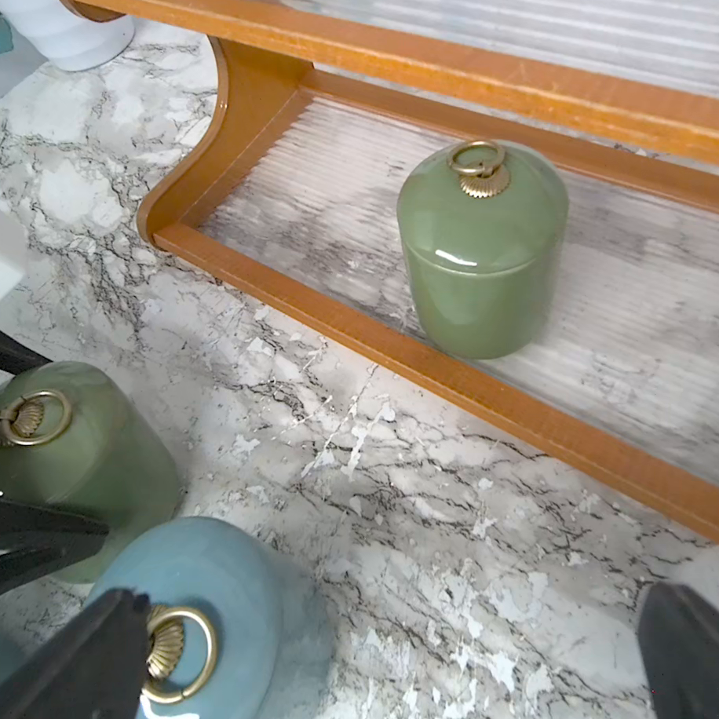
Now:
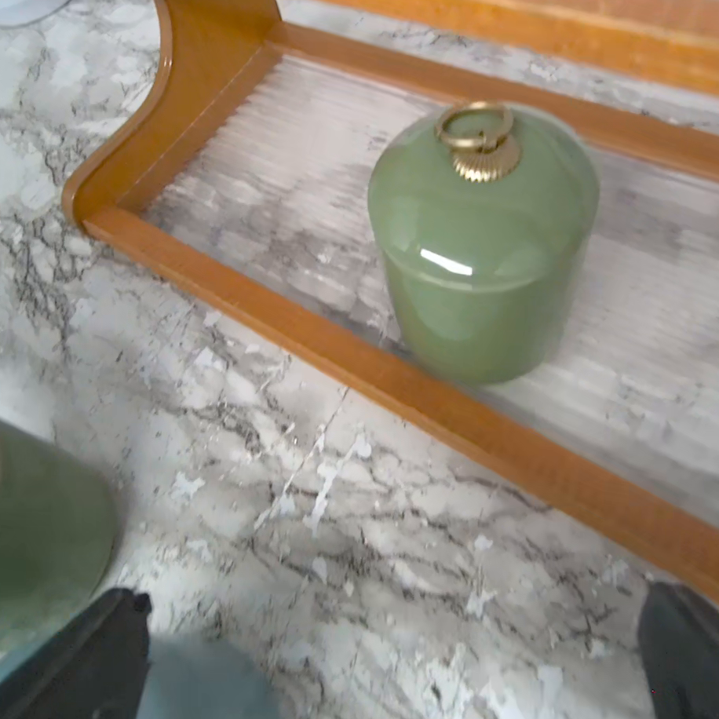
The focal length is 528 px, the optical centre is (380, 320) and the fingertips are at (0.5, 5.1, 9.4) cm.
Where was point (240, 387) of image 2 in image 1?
[286, 367]
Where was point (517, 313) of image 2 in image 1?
[510, 298]
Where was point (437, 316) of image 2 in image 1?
[449, 304]
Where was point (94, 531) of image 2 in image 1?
[165, 483]
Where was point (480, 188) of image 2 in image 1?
[480, 203]
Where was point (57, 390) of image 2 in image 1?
[133, 372]
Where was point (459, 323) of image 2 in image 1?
[466, 309]
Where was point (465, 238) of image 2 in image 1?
[470, 240]
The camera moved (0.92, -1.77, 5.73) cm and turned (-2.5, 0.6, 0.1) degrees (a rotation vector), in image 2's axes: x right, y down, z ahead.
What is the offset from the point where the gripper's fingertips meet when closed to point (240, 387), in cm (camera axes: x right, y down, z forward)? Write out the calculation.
Same point in image 1: (286, 367)
Lens distortion: small
With the camera's turn undone = (286, 367) rotated by (2.5, -0.6, -0.1) degrees = (281, 344)
Disparity in y = 344 - 387 = -43 px
Pixels from centre = 344 - 320 = 24 px
Depth = (focal length * move down - pixels from centre * move ahead) / disparity = (528 * (-1.77) - 24 * 5.73) / (-43) = (-934.56 - 137.52) / (-43) = -1072.08 / (-43) = 24.9 cm
Right of the camera: about -6.6 cm
Down from the camera: about 2.9 cm
Offset = (right, down, depth) - fingertips = (-6.6, 2.9, 24.9) - (0.5, 5.1, 9.4) = (-7.1, -2.2, 15.5) cm
Between the fingers? no
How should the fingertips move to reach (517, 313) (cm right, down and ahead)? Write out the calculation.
Same point in image 1: (510, 298)
Lens distortion: small
With the camera's turn undone = (510, 298) rotated by (2.5, -0.6, -0.1) degrees = (504, 275)
Disparity in y = 275 - 313 = -38 px
Pixels from centre = 275 - 320 = -45 px
Depth = (focal length * move down - pixels from centre * move ahead) / disparity = (528 * (-1.77) - (-45) * 5.73) / (-38) = (-934.56 - (-257.85)) / (-38) = -676.71 / (-38) = 17.8 cm
Right of the camera = (x - centre x) * depth / focal length = (517 - 380) * 17.8 / 528 = 4.6 cm
Down from the camera = (y - centre y) * depth / focal length = (313 - 320) * 17.8 / 528 = -0.2 cm
Offset = (right, down, depth) - fingertips = (4.6, -0.2, 17.8) - (0.5, 5.1, 9.4) = (4.1, -5.3, 8.4) cm
Between the fingers? no
